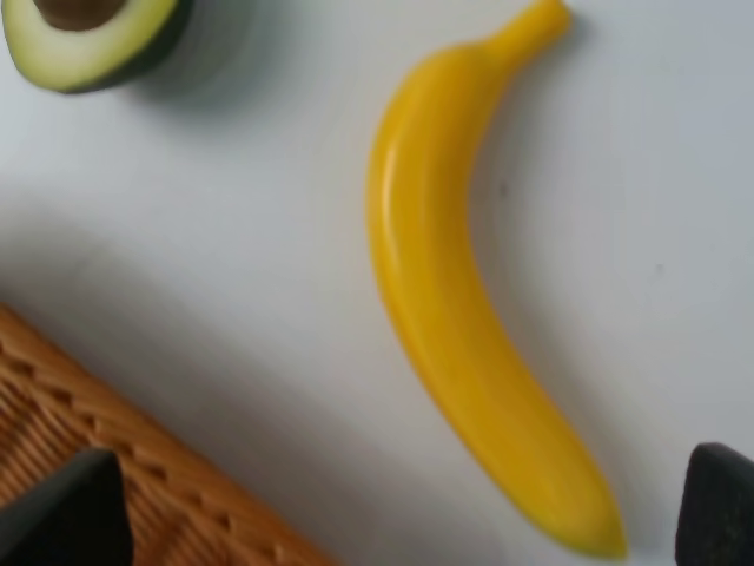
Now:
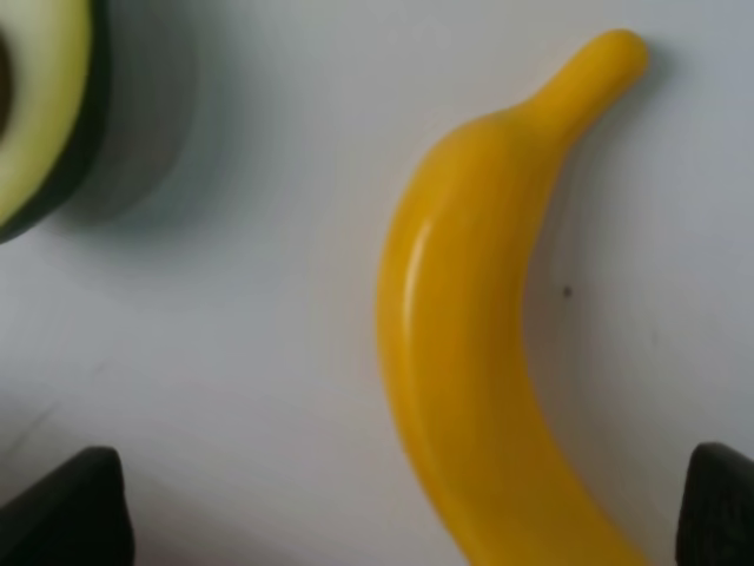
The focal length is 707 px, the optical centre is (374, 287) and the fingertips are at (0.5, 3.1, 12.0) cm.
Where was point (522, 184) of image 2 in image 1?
[474, 89]
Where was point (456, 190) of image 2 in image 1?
[428, 85]
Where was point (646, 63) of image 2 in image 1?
[569, 24]
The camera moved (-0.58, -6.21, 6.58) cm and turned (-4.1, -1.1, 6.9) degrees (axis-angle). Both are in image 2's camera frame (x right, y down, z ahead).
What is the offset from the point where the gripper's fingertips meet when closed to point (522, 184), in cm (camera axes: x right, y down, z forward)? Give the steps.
Match in image 1: (474, 89)
Lens distortion: small
With the camera's turn undone = (474, 89) rotated by (4.1, 1.1, -6.9) degrees = (462, 21)
Disparity in y = 21 − 184 = -163 px
Pixels from centre = 21 − 287 = -266 px
Depth = (focal length × move down − pixels from centre × move ahead) / disparity = (707 × (-6.21) − (-266) × 6.58) / (-163) = (-4390.47 − (-1750.28)) / (-163) = -2640.19 / (-163) = 16.2 cm
Right of the camera = (x − centre x) × depth / focal length = (522 − 374) × 16.2 / 707 = 3.4 cm
Down from the camera = (y − centre y) × depth / focal length = (184 − 287) × 16.2 / 707 = -2.4 cm
Offset = (right, down, depth) − fingertips = (3.4, -2.4, 16.2) − (0.5, 3.1, 12.0) = (2.9, -5.5, 4.2) cm
Between the fingers? no
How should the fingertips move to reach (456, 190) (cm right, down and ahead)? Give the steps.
Match in image 1: (428, 85)
Lens distortion: small
With the camera's turn undone = (428, 85) rotated by (4.1, 1.1, -6.9) degrees = (415, 23)
Disparity in y = 23 − 190 = -167 px
Pixels from centre = 23 − 287 = -264 px
Depth = (focal length × move down − pixels from centre × move ahead) / disparity = (707 × (-6.21) − (-264) × 6.58) / (-167) = (-4390.47 − (-1737.12)) / (-167) = -2653.35 / (-167) = 15.9 cm
Right of the camera = (x − centre x) × depth / focal length = (456 − 374) × 15.9 / 707 = 1.8 cm
Down from the camera = (y − centre y) × depth / focal length = (190 − 287) × 15.9 / 707 = -2.2 cm
Offset = (right, down, depth) − fingertips = (1.8, -2.2, 15.9) − (0.5, 3.1, 12.0) = (1.3, -5.3, 3.9) cm
Between the fingers? no
